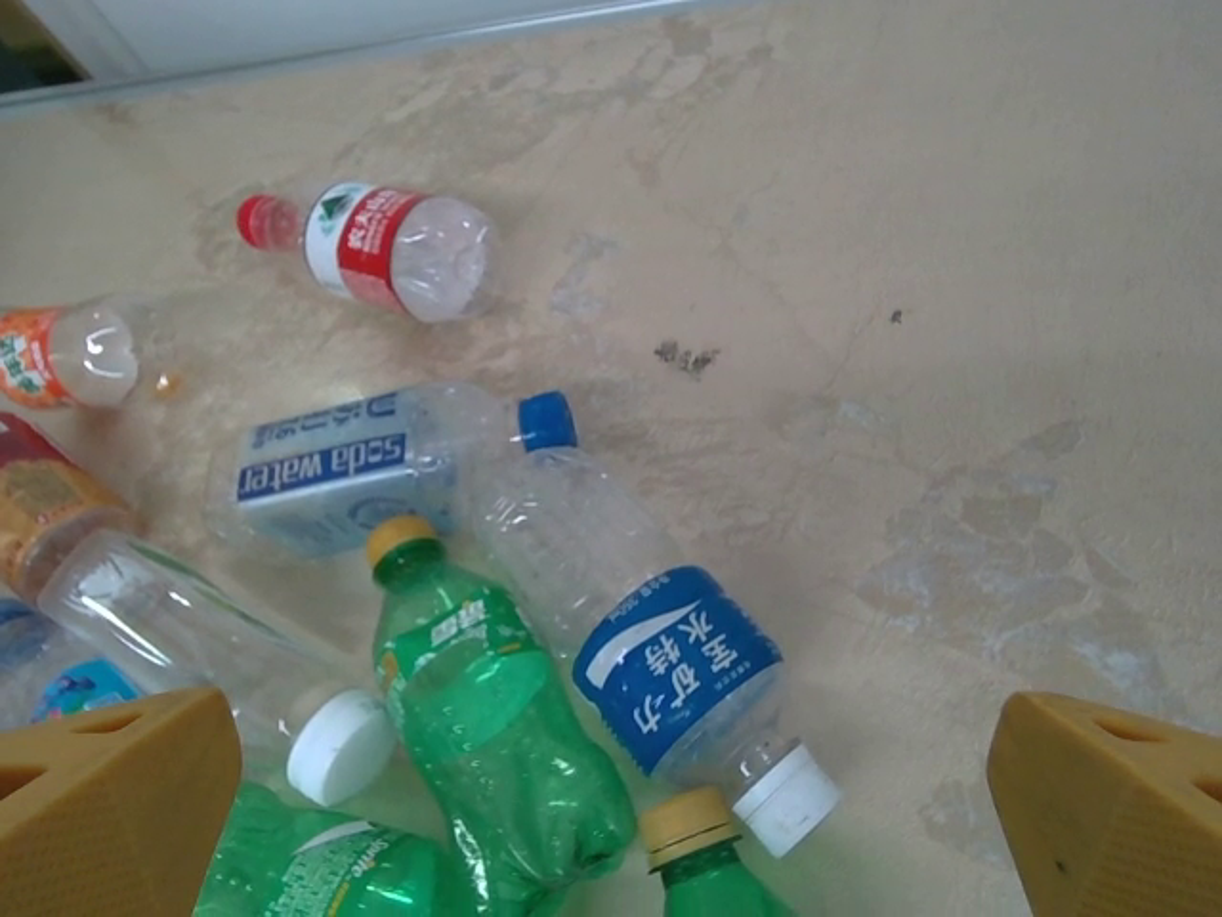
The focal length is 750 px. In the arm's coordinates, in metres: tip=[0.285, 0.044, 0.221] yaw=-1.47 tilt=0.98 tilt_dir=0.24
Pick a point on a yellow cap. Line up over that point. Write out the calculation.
Yellow cap: pixel (690, 822)
Going straight down, the gripper lands at: (722, 810)
Error right in the image: about -0.009 m
Error up in the image: about -0.004 m
Image right, in the arm's axes = (cos(yaw), sin(yaw)) = (cos(-1.47), sin(-1.47)) = (0.101, -0.995)
Image up, in the arm's axes = (-sin(yaw), cos(yaw)) = (0.995, 0.101)
Move = error right * image right + error up * image up = -0.009 * (0.101, -0.995) + (-0.004) * (0.995, 0.101) = (-0.005, 0.009) m
Target = tip + move = (0.285, 0.044) + (-0.005, 0.009) = (0.280, 0.053) m
Distance to move = sqrt((-0.005)^2 + 0.009^2) = 0.010 m
Lined up to begin with (within 0.02 m)? 0.010 < 0.02, so yes
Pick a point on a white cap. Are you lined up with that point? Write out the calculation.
White cap: pixel (795, 793)
Going straight down, the gripper lands at: (722, 810)
Error right in the image: about 0.023 m
Error up in the image: about 0.004 m
Image right, in the arm's axes = (cos(yaw), sin(yaw)) = (cos(-1.47), sin(-1.47)) = (0.101, -0.995)
Image up, in the arm's axes = (-sin(yaw), cos(yaw)) = (0.995, 0.101)
Move = error right * image right + error up * image up = 0.023 * (0.101, -0.995) + 0.004 * (0.995, 0.101) = (0.006, -0.022) m
Target = tip + move = (0.285, 0.044) + (0.006, -0.022) = (0.291, 0.022) m
Distance to move = sqrt(0.006^2 + (-0.022)^2) = 0.023 m
Lined up (within 0.02 m)? 0.023 >= 0.02, so no
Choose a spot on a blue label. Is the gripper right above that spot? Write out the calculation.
Blue label: pixel (676, 644)
Going straight down, the gripper lands at: (722, 810)
Error right in the image: about -0.009 m
Error up in the image: about 0.047 m
Image right, in the arm's axes = (cos(yaw), sin(yaw)) = (cos(-1.47), sin(-1.47)) = (0.101, -0.995)
Image up, in the arm's axes = (-sin(yaw), cos(yaw)) = (0.995, 0.101)
Move = error right * image right + error up * image up = -0.009 * (0.101, -0.995) + 0.047 * (0.995, 0.101) = (0.046, 0.014) m
Target = tip + move = (0.285, 0.044) + (0.046, 0.014) = (0.331, 0.058) m
Distance to move = sqrt(0.046^2 + 0.014^2) = 0.048 m
Lined up (within 0.02 m)? 0.048 >= 0.02, so no
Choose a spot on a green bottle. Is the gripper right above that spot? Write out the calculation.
Green bottle: pixel (531, 797)
Going straight down, the gripper lands at: (722, 810)
Error right in the image: about -0.059 m
Error up in the image: about 0.003 m
Image right, in the arm's axes = (cos(yaw), sin(yaw)) = (cos(-1.47), sin(-1.47)) = (0.101, -0.995)
Image up, in the arm's axes = (-sin(yaw), cos(yaw)) = (0.995, 0.101)
Move = error right * image right + error up * image up = -0.059 * (0.101, -0.995) + 0.003 * (0.995, 0.101) = (-0.003, 0.059) m
Target = tip + move = (0.285, 0.044) + (-0.003, 0.059) = (0.282, 0.103) m
Distance to move = sqrt((-0.003)^2 + 0.059^2) = 0.059 m
Lined up (within 0.02 m)? 0.059 >= 0.02, so no
